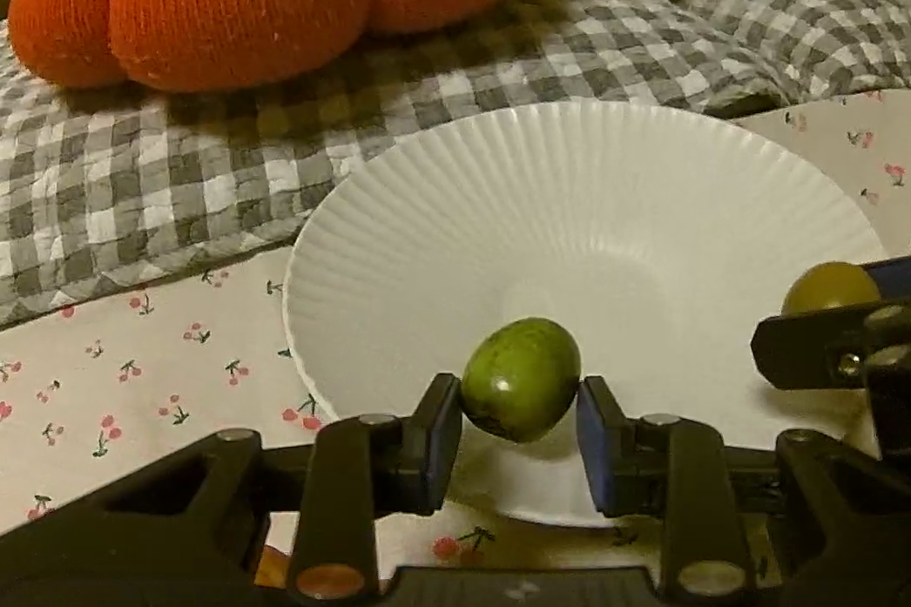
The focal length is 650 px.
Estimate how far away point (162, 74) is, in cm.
25.3
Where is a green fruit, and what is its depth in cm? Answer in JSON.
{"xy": [521, 377], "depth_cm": 14.4}
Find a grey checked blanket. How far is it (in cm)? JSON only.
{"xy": [8, 200], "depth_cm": 25.1}
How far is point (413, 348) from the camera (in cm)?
21.3
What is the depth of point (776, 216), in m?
0.250
